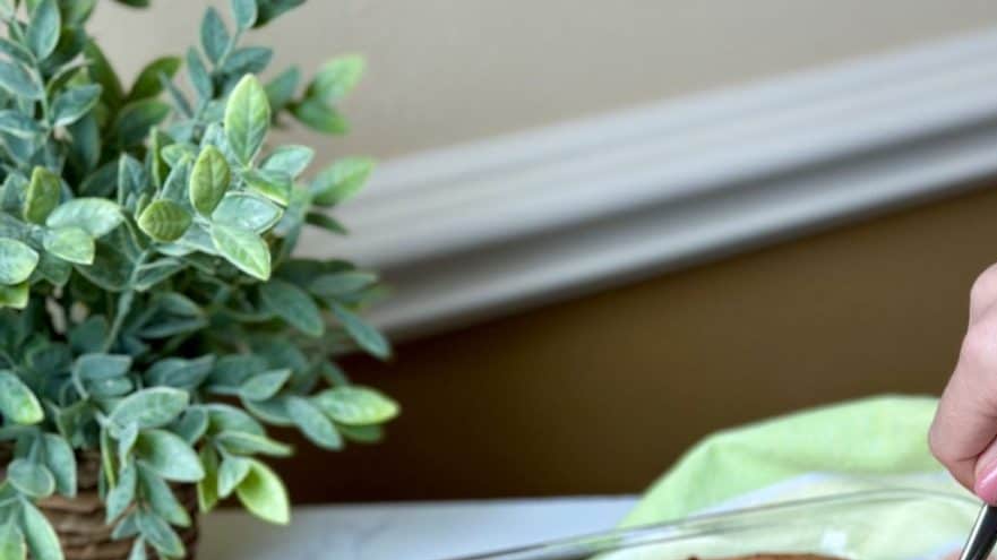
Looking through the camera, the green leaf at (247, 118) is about 897 mm away.
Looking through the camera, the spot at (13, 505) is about 979 mm away.
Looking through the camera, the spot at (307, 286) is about 1052 mm away.
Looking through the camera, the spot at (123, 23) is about 1142 mm away.
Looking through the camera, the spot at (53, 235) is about 911 mm away.
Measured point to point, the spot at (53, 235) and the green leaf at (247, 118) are 80 mm apart.
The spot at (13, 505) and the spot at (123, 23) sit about 270 mm from each other.
